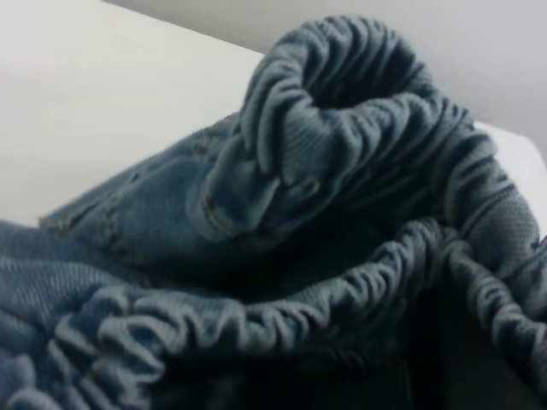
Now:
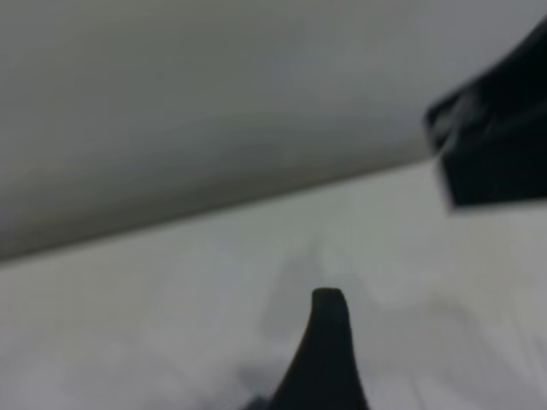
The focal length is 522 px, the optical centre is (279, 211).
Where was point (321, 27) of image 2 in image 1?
out of view
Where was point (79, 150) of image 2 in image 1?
out of view
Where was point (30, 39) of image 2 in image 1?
out of view
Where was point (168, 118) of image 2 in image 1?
out of view
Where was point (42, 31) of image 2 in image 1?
out of view
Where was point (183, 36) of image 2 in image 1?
out of view
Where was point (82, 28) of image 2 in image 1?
out of view
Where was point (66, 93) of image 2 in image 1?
out of view
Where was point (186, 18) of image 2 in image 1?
out of view
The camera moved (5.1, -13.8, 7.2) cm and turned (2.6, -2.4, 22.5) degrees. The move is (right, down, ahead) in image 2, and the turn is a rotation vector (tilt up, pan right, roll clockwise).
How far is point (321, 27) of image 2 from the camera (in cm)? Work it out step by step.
Match in image 1: out of view, so can't triangulate
Depth by eye ≈ 42.1 cm
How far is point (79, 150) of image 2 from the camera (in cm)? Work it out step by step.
Match in image 1: out of view, so can't triangulate
Depth by eye ≈ 42.0 cm
